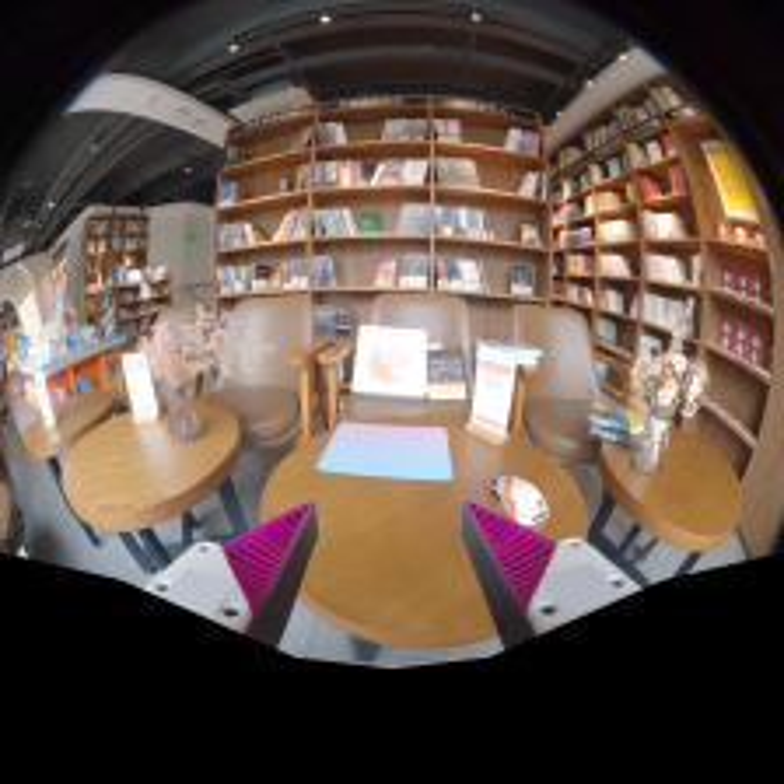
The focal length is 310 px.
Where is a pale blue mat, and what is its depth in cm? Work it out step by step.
Location: (386, 449)
Opposite edges: (328, 448), (450, 456)
Size in pixels = √((450 − 328)² + (456 − 448)²) = 122 px
Physical size ≈ 26.0 cm
Depth = focal length × physical size ÷ size in pixels = 310 × 26.0 ÷ 122 = 66.1 cm
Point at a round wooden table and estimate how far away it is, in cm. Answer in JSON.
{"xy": [351, 561], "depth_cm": 36.8}
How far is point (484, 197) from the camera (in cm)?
181.0
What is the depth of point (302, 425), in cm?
110.9
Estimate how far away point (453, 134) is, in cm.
150.8
